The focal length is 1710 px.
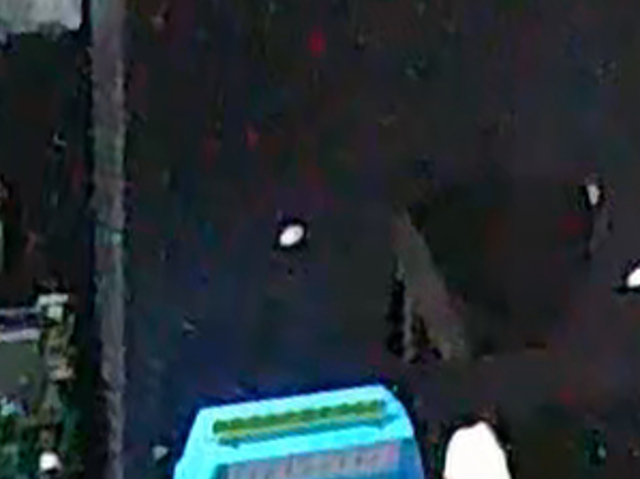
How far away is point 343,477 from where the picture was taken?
47.0 cm

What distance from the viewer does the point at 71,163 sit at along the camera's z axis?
1.562 feet

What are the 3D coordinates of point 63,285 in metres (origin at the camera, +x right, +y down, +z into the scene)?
(-0.075, 0.013, 0.496)

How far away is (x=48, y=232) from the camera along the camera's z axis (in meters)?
0.493

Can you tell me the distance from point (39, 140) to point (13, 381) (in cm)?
7.7

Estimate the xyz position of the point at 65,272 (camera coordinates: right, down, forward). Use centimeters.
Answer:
(-7.4, 1.0, 49.4)

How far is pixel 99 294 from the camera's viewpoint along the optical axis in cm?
49.6

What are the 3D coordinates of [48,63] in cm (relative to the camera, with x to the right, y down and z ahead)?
(-7.3, -4.8, 45.7)

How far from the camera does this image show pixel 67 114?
0.466 metres

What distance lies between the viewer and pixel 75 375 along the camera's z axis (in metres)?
0.506

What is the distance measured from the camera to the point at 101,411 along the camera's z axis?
514mm

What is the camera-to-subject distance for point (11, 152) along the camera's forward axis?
0.478 m

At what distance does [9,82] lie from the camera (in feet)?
1.516
